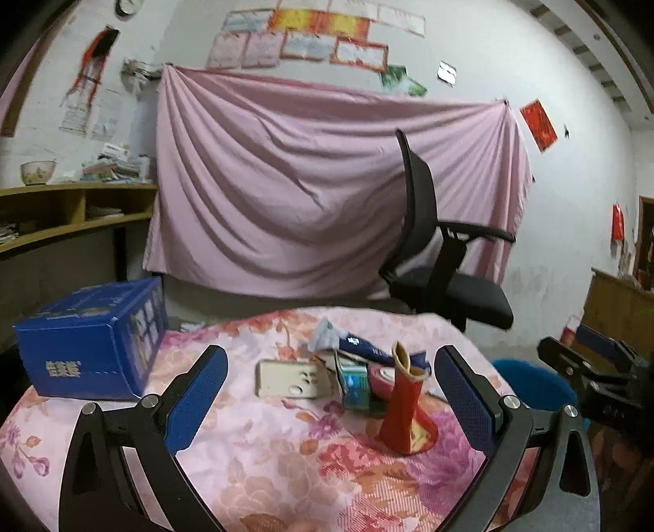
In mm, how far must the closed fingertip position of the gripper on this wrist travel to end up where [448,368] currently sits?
64

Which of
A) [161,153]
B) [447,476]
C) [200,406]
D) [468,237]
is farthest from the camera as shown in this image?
[161,153]

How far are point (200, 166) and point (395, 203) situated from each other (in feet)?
2.89

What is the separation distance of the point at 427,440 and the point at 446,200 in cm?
118.2

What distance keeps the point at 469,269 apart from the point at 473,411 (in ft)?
4.38

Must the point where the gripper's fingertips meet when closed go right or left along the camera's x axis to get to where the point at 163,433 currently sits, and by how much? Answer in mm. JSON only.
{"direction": "left", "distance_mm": 47}

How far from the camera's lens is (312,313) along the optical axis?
38.9 centimetres

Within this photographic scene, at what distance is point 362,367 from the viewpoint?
0.849 feet

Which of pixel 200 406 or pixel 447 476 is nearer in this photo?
pixel 200 406

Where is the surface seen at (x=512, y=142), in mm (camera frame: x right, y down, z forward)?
(1013, -735, 955)

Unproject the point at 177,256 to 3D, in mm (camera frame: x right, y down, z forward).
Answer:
(-695, -91, 1010)

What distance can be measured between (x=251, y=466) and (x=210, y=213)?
1.05 metres

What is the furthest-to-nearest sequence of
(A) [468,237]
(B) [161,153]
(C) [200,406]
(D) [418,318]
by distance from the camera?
(B) [161,153], (A) [468,237], (D) [418,318], (C) [200,406]

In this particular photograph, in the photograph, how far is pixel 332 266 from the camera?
112.1 cm

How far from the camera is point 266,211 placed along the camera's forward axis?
1019mm

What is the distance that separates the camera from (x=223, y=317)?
120.7 cm

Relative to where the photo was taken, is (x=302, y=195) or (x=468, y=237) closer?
(x=468, y=237)

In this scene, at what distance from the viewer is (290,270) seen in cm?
109.7

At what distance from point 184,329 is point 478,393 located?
4.322 ft

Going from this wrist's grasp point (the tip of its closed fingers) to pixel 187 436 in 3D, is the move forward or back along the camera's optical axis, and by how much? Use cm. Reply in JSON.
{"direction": "back", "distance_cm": 6.9}

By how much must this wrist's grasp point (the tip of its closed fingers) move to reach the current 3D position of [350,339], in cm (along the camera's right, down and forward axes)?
(2.5, 3.6, 14.7)

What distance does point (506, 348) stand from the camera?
4.640ft

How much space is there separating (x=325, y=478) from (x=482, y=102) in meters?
1.63

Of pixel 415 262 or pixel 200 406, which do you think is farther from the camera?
pixel 415 262

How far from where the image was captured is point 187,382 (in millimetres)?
73

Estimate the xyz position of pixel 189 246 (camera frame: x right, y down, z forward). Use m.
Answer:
(-0.616, -0.133, 0.991)

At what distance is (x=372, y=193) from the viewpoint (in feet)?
3.46
